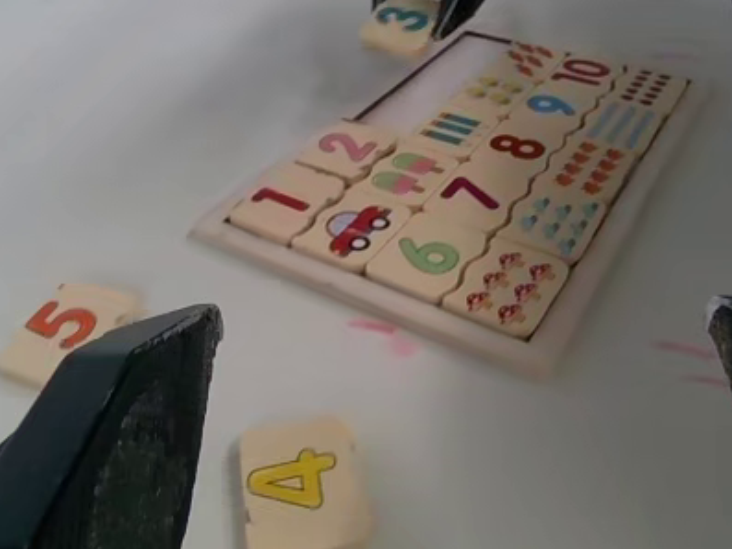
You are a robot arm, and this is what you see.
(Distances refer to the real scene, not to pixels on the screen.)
Q: Please estimate how far the spot at (480, 514) lies from the spot at (415, 494).
A: 1.6cm
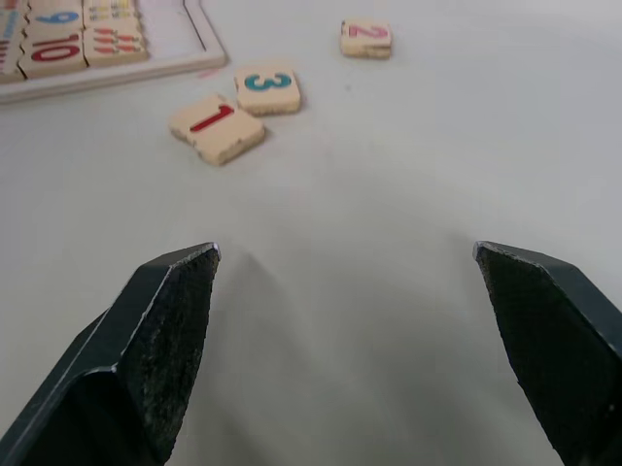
Q: Please estimate how far the spot at (167, 49) lies from the spot at (166, 296).
(A) 18.8cm
(B) 36.5cm
A: A
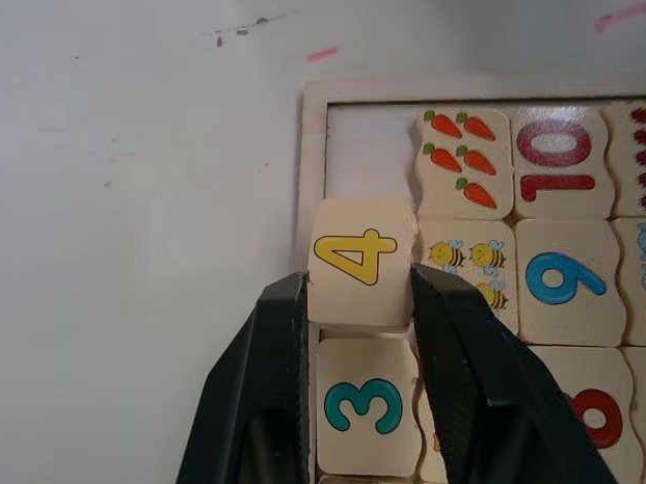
Q: Please estimate how far the spot at (595, 293) lies from the spot at (421, 91).
(A) 5.8cm
(B) 12.5cm
(C) 18.4cm
(D) 8.5cm
A: D
